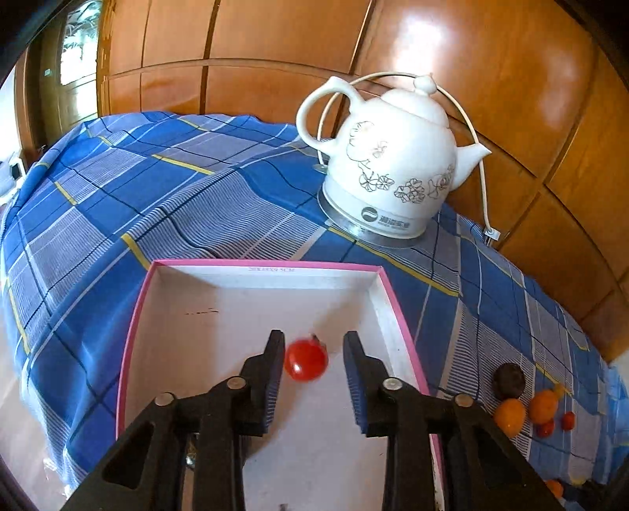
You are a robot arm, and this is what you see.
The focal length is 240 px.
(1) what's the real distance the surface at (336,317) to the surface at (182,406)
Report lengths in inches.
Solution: Roughly 5.5 inches in a straight line.
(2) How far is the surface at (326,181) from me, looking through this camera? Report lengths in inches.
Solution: Somewhere near 11.0 inches.
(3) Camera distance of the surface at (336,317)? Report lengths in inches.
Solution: The camera is 7.5 inches from the surface at (336,317).
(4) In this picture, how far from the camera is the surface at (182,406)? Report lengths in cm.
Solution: The surface at (182,406) sits about 6.5 centimeters away.
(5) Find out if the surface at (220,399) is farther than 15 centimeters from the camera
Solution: No.
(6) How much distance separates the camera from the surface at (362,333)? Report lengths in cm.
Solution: 18.5 centimeters from the camera.
